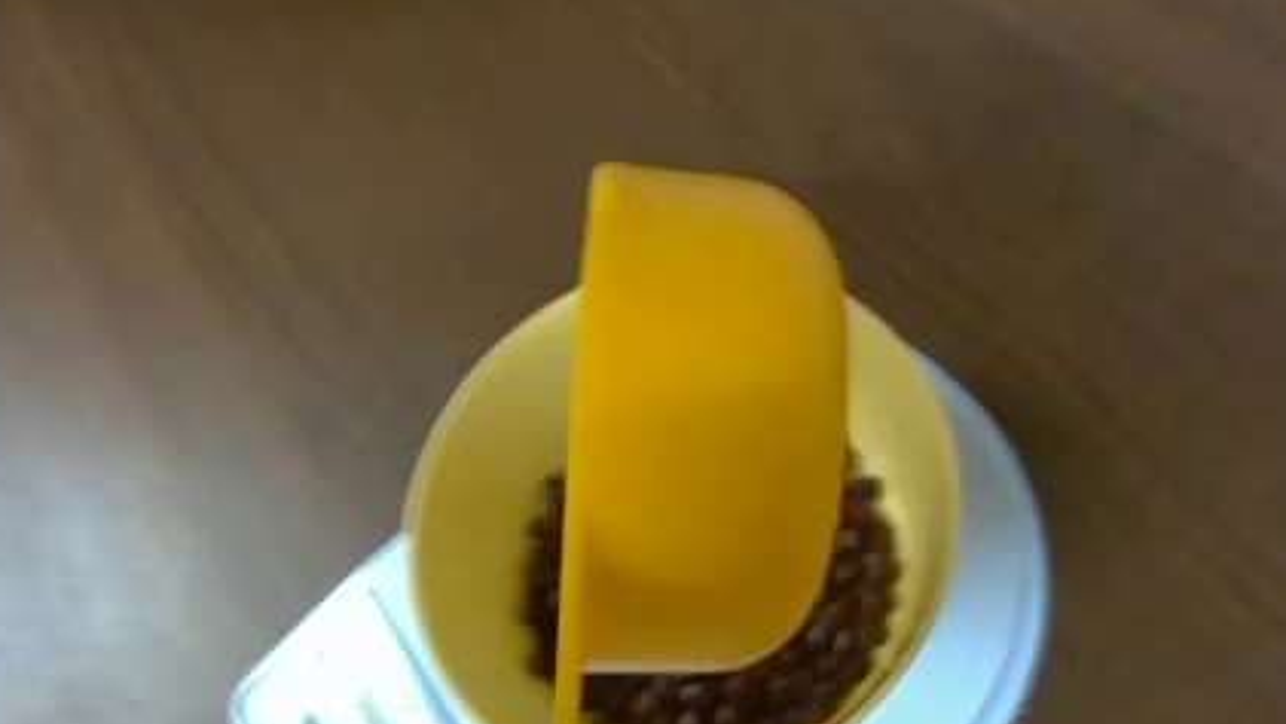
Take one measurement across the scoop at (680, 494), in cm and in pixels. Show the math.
True size ~ 2.9 cm
Endpoints: (569, 488), (838, 504)
Size in the image = sqrt((838 - 569)**2 + (504 - 488)**2) = 269 px
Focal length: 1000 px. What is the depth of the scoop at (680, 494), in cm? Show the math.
Depth = focal length * true size / size in the image = 1000 * 2.9 / 269 = 10.8 cm
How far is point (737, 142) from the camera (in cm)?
35.0
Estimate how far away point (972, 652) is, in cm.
22.1
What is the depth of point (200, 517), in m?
0.365
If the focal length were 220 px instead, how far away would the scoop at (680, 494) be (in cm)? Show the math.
Depth = focal length * true size / size in the image = 220 * 2.9 / 269 = 2.4 cm
